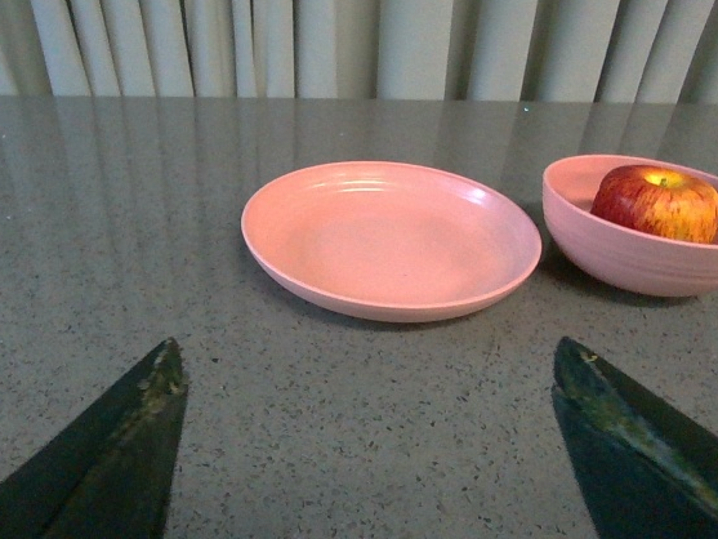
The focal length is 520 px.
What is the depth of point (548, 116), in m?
0.66
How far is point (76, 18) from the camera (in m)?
0.66
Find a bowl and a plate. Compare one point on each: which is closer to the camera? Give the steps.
Bowl: pixel (623, 262), depth ≈ 29.0 cm
Plate: pixel (389, 236), depth ≈ 37.2 cm
Comparison: 29.0 < 37.2
Answer: bowl
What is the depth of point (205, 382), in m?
0.25
